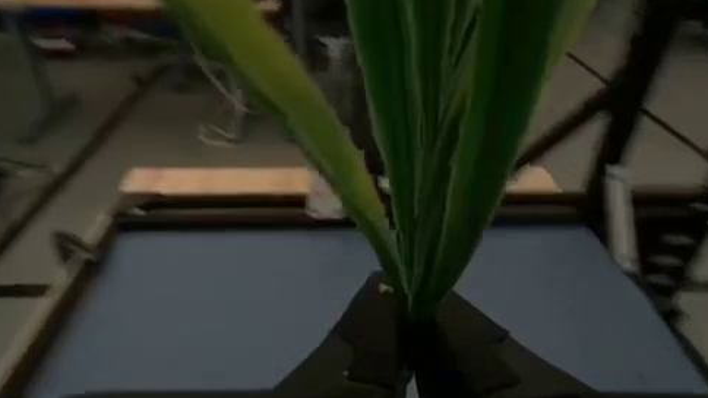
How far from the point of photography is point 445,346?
7.5cm

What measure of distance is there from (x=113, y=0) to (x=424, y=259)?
294.5 cm

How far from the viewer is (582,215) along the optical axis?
2.450ft

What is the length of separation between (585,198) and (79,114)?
335.8 centimetres

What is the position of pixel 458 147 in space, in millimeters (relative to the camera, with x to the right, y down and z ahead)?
(18, -9, 83)

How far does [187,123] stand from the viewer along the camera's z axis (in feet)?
10.307

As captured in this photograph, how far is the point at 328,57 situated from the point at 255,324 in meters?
2.552

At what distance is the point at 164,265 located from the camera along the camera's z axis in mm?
649

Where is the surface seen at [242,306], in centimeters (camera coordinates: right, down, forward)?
(-13.8, 13.4, 58.7)

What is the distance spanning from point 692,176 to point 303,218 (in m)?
2.768

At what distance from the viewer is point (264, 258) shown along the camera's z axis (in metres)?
0.665

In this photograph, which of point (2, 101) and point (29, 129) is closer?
point (29, 129)

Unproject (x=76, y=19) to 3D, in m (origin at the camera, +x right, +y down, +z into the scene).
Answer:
(-2.416, -1.562, 4.235)

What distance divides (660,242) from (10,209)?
2605mm

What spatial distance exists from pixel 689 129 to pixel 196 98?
11.403ft

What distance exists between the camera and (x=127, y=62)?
4168mm

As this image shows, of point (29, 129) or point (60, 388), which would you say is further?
point (29, 129)

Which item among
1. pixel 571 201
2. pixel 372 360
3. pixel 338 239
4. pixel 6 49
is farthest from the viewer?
pixel 6 49

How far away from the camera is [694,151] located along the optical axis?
113.99 inches

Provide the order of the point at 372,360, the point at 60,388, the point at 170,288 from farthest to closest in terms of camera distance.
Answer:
1. the point at 170,288
2. the point at 60,388
3. the point at 372,360

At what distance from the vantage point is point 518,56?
7.2 cm

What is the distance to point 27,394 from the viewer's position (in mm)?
479
